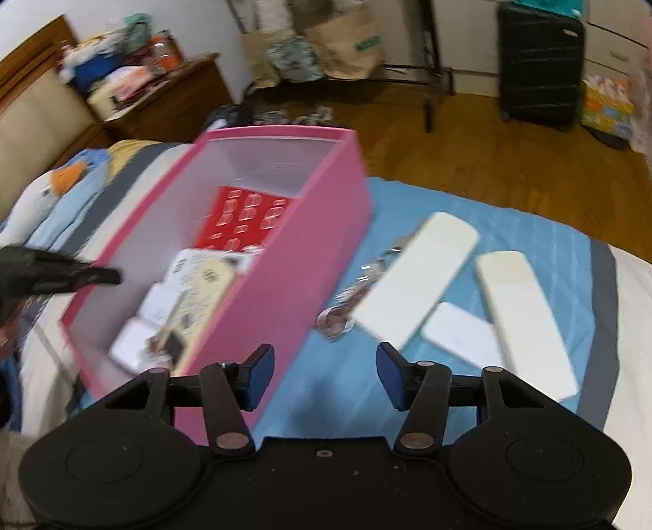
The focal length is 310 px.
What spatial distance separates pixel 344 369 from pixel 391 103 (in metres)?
1.396

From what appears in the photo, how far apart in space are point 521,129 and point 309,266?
1263 millimetres

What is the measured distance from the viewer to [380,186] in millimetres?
365

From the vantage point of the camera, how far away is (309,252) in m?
0.245

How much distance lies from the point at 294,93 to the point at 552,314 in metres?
1.751

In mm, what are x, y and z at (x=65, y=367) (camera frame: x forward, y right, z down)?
(330, -393, 148)

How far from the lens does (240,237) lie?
35.7 cm

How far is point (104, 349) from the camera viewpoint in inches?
11.01

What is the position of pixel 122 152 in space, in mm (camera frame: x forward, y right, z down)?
(724, -584, -333)

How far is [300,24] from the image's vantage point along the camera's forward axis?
110.6 cm

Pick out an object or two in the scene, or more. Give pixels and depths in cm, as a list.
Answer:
- orange beak (68,177): 57.6 cm
- blue cloth (453,198): 33.1 cm
- pink box (294,250): 22.8 cm
- keychain (348,300): 27.9 cm
- small white box (457,333): 22.4 cm
- black suitcase (537,61): 78.3 cm

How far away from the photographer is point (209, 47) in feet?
3.941

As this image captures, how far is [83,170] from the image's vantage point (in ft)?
2.003

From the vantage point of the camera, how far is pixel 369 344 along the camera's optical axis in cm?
25.1

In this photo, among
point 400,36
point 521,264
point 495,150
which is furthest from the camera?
point 400,36

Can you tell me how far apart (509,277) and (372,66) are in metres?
1.295

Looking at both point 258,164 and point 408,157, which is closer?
point 258,164

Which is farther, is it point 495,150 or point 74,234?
point 495,150
